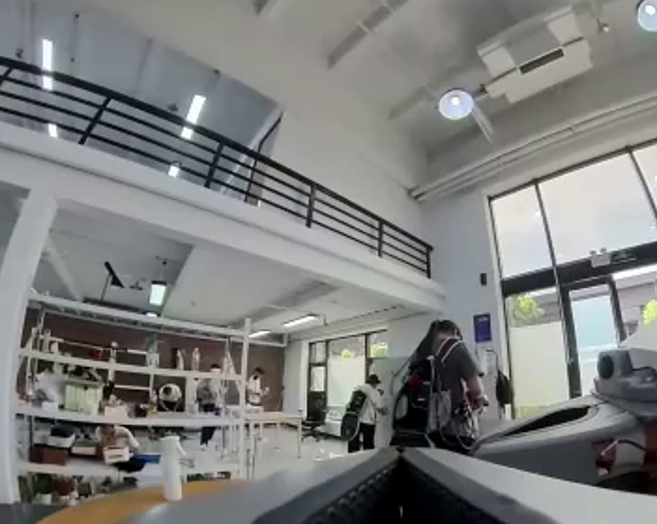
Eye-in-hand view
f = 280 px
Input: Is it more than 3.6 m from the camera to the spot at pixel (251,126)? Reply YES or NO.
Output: YES
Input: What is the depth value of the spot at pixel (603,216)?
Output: 2.98 m
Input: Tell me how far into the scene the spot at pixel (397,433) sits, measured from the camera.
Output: 1.30 m
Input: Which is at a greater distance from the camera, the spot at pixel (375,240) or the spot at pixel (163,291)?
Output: The spot at pixel (375,240)
